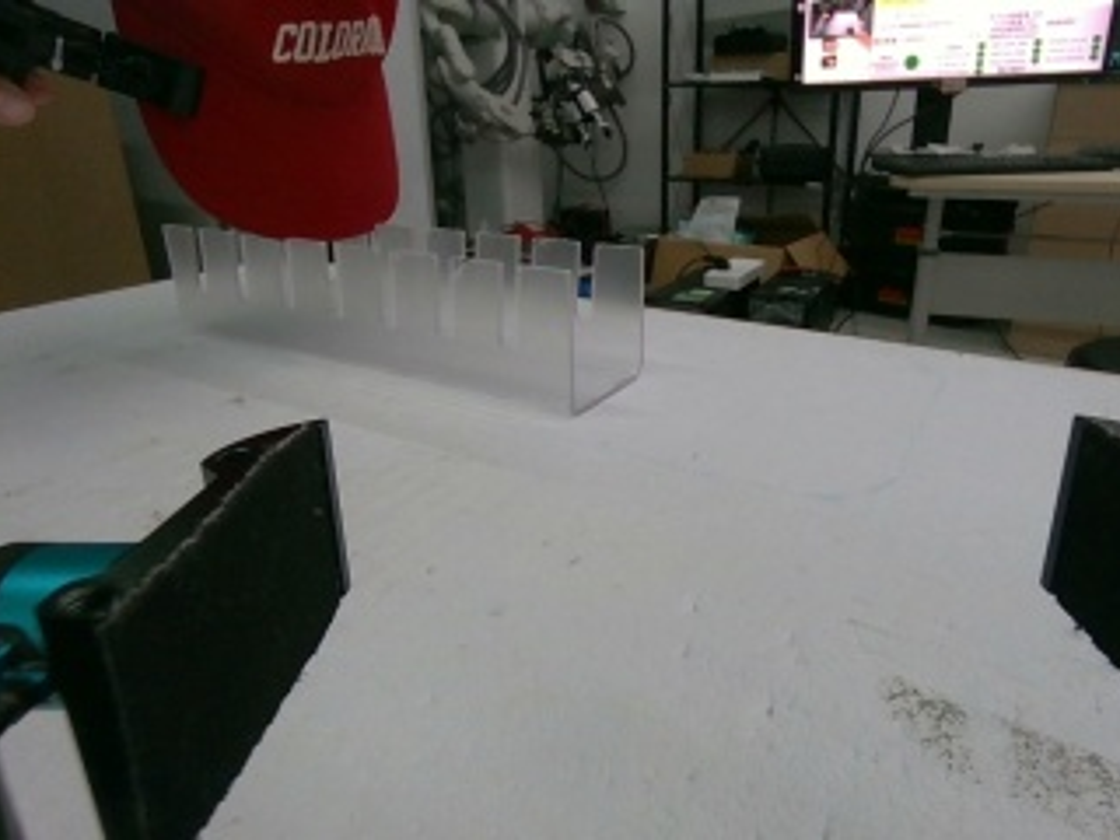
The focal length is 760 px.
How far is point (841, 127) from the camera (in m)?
3.006
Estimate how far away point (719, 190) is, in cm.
331.0
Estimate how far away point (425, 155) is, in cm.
240.1
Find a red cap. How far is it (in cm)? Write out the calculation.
Pixel: (281, 155)
Opposite edges: (145, 119), (390, 119)
Size in pixels = 390 - 145 = 245 px
Actual size ≈ 12.2 cm
Depth = focal length * actual size / size in pixels = 760 * 12.2 / 245 = 37.8 cm
